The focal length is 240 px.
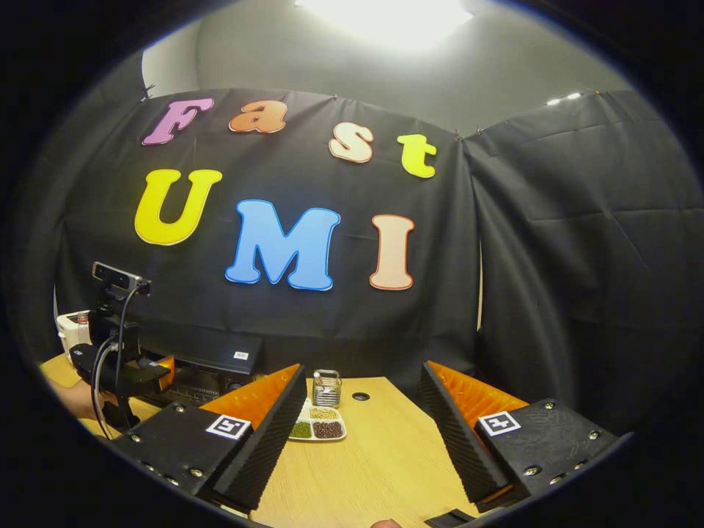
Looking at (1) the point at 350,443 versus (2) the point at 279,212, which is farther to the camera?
(2) the point at 279,212

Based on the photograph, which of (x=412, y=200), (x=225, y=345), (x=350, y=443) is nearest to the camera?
(x=350, y=443)

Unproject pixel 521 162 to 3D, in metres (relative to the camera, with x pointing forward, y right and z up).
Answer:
(0.768, 0.764, 0.534)

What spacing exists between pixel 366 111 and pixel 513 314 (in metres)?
1.241

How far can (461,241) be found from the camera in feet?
3.060

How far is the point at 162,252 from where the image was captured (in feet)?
1.977

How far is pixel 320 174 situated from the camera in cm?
81.1

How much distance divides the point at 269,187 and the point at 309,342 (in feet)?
1.996

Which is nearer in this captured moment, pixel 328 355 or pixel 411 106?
pixel 328 355

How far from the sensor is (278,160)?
769 millimetres

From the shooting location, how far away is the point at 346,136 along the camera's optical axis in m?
0.885

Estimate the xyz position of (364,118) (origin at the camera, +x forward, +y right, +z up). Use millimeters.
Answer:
(944, 51, 807)

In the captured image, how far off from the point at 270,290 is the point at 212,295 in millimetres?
197

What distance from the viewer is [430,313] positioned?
87.7 cm

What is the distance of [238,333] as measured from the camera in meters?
0.651

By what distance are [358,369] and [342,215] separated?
620 mm

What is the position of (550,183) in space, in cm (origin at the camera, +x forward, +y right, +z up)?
(64.1, 79.4, 37.8)

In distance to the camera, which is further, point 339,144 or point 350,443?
point 339,144

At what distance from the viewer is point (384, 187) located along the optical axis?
2.936 feet

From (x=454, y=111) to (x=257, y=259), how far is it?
1.638 m

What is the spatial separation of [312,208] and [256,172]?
0.860ft

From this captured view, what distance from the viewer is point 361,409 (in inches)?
20.67

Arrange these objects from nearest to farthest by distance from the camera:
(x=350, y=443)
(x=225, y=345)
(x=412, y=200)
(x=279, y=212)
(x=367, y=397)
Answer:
(x=350, y=443) → (x=225, y=345) → (x=367, y=397) → (x=279, y=212) → (x=412, y=200)
